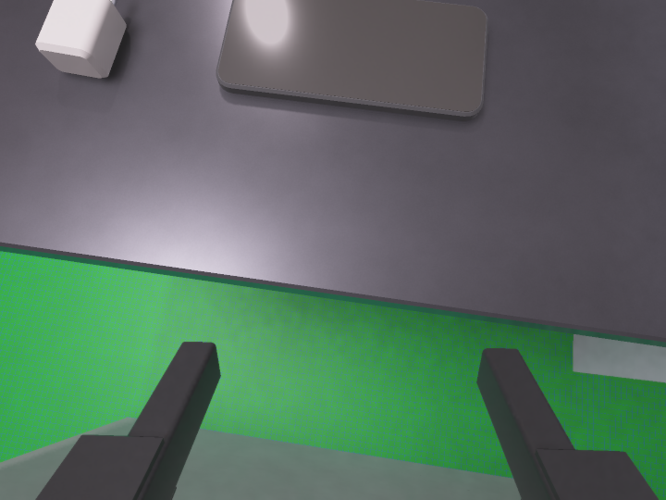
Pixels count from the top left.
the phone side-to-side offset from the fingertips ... right by 0.4 cm
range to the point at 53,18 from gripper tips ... 24.7 cm
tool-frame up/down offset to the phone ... up by 10.8 cm
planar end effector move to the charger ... left by 15.0 cm; up by 11.7 cm
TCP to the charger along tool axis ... 12.4 cm
